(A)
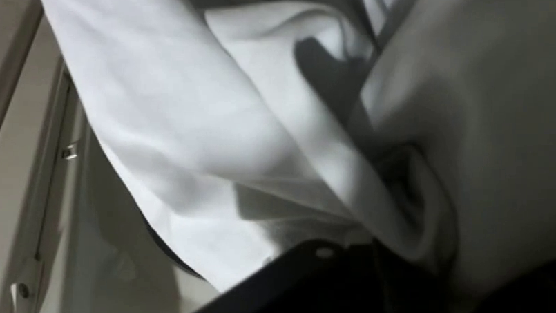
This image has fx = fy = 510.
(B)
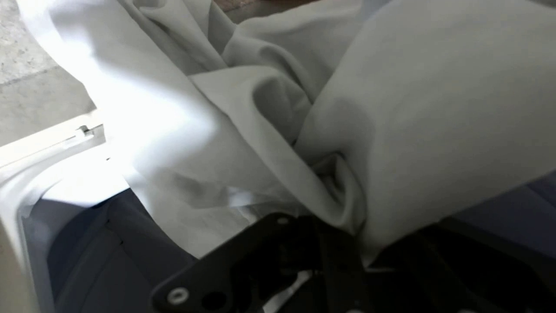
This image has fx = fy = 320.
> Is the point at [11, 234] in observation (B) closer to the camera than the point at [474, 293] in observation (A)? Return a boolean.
false
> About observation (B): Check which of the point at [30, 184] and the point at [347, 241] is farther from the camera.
the point at [30, 184]
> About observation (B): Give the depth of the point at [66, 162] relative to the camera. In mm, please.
around 351mm
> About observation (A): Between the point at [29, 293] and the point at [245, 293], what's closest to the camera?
the point at [245, 293]
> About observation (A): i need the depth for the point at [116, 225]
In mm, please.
around 456mm
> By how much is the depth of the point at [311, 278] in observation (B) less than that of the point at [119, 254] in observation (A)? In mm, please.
330mm
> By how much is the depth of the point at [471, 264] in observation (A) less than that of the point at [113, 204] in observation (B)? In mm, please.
436mm
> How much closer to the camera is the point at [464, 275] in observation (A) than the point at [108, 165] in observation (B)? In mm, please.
261mm
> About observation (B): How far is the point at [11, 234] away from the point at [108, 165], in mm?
around 110mm
